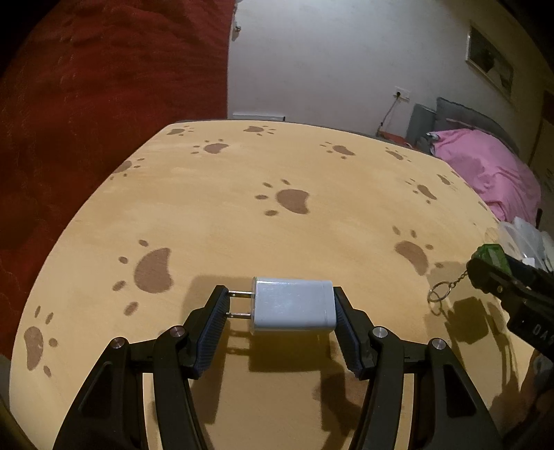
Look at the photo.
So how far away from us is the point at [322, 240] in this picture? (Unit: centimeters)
19.1 centimetres from the camera.
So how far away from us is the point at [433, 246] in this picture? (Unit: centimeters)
20.2 centimetres from the camera.
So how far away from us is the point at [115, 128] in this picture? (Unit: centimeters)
24.9 centimetres from the camera.
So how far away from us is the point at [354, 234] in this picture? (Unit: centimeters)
20.1 centimetres from the camera.
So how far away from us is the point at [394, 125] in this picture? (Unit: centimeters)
146.6 centimetres from the camera.
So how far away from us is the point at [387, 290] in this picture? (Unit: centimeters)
15.8 centimetres from the camera.
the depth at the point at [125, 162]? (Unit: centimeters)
Looks like 27.7 centimetres.
